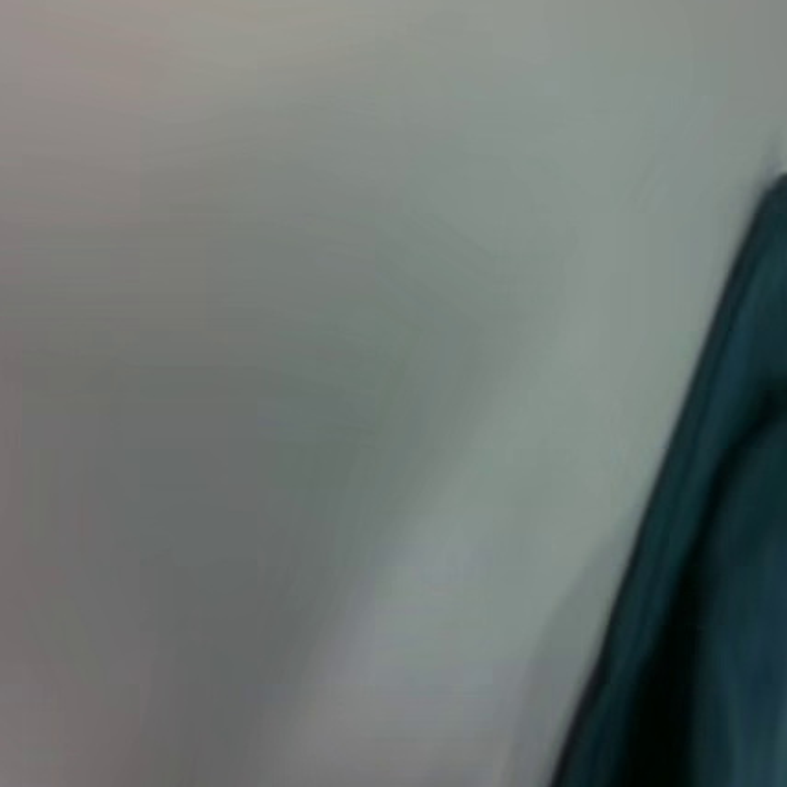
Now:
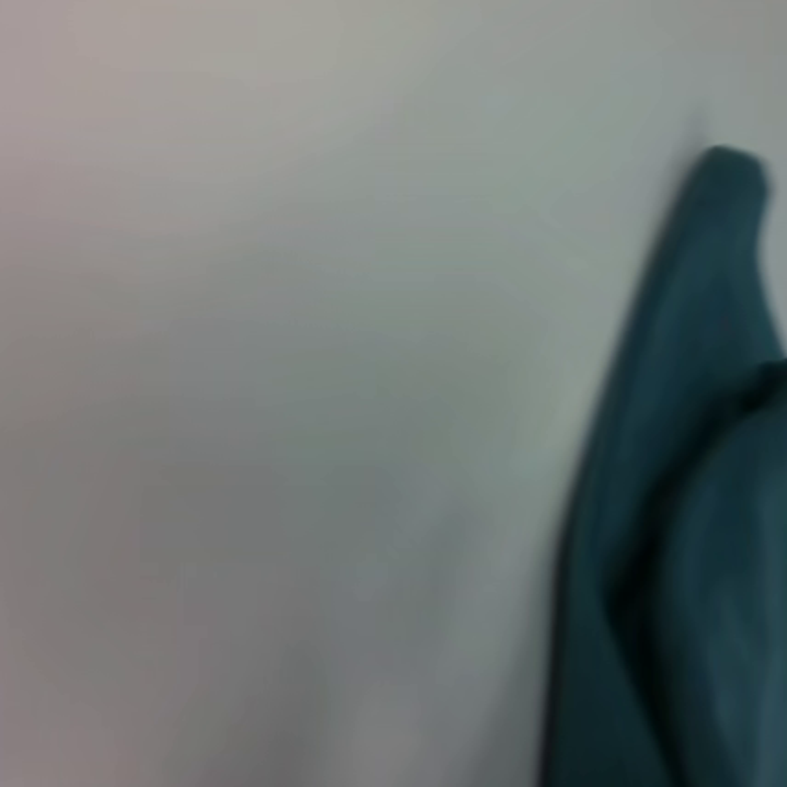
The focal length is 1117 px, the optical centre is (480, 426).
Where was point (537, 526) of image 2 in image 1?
[642, 475]
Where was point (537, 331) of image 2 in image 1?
[657, 316]
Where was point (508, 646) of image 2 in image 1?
[616, 568]
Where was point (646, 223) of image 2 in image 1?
[734, 234]
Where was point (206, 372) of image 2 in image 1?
[470, 321]
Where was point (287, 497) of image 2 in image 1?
[503, 423]
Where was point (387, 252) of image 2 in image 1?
[576, 242]
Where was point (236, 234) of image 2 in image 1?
[496, 220]
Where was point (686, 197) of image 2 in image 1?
[765, 215]
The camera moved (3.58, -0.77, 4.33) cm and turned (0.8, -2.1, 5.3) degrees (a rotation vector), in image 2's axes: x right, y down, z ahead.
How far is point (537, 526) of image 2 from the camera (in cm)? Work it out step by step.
Match in image 1: (642, 475)
Lens distortion: small
Corrected for the turn = (642, 475) rotated by (-0.8, 2.1, -5.3) degrees = (689, 474)
Parallax in x = 689 - 537 = 152 px
Pixels from centre = 689 - 480 = 209 px
Depth = (focal length · move right - pixels from centre · move ahead) / parallax = (1117 · 3.58 - 209 · 4.33) / 152 = (3998.86 - 904.97) / 152 = 3093.89 / 152 = 20.4 cm
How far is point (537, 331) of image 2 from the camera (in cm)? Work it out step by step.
Match in image 1: (657, 316)
Lens distortion: small
Corrected for the turn = (657, 316) rotated by (-0.8, 2.1, -5.3) degrees = (689, 313)
Parallax in x = 689 - 537 = 152 px
Pixels from centre = 689 - 480 = 209 px
Depth = (focal length · move right - pixels from centre · move ahead) / parallax = (1117 · 3.58 - 209 · 4.33) / 152 = (3998.86 - 904.97) / 152 = 3093.89 / 152 = 20.4 cm
